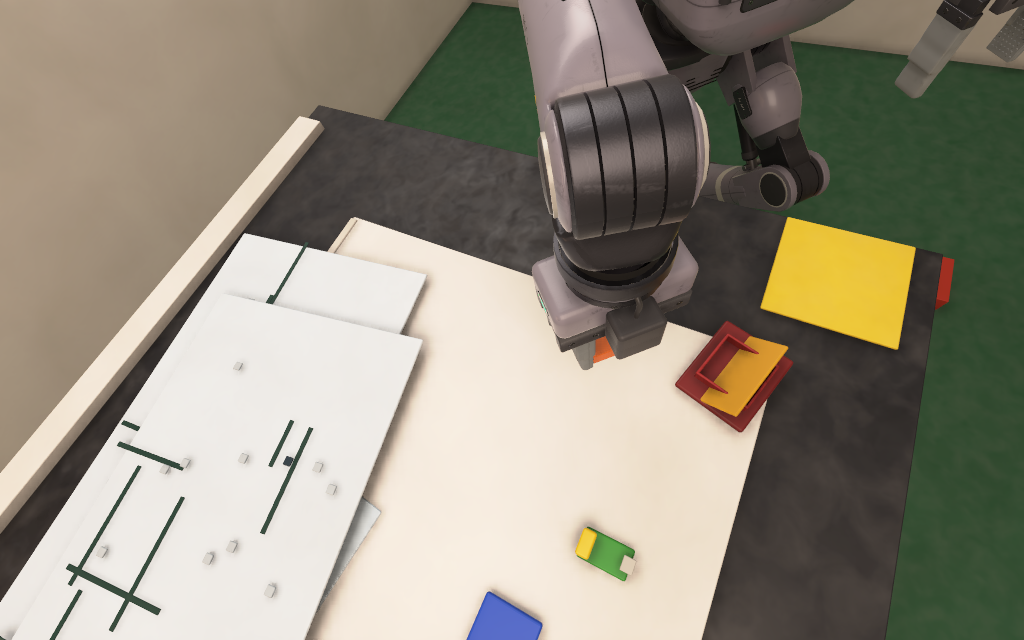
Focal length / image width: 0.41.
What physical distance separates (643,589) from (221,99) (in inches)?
62.59

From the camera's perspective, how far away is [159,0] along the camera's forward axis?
42.96 inches

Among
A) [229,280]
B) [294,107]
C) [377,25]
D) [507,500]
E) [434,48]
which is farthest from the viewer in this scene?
[434,48]

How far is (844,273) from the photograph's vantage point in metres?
0.523

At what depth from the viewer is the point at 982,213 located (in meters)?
1.301

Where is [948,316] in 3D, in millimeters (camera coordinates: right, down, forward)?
(1178, -9, 1195)

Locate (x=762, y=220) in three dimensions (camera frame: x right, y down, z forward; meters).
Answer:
(0.326, -0.130, 0.577)

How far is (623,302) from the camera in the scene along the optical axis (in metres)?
0.255

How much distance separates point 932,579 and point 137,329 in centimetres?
160.2

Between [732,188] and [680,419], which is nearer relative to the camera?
[680,419]

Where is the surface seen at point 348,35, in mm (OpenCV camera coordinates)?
(-593, -1033, 1606)

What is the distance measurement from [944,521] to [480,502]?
3.880 feet

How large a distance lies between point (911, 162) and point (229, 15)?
6.890 ft

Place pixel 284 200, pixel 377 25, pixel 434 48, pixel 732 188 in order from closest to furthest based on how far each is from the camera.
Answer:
1. pixel 284 200
2. pixel 732 188
3. pixel 377 25
4. pixel 434 48

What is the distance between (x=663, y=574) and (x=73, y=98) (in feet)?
4.893

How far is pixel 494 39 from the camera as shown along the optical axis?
6.626ft

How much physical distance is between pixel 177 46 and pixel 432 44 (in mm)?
1140

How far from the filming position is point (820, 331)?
1.656 ft

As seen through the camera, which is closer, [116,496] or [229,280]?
[116,496]

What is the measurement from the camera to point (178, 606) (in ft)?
1.500

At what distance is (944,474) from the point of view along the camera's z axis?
1047mm

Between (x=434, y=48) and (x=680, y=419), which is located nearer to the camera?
(x=680, y=419)

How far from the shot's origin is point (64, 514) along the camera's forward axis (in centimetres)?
53.0
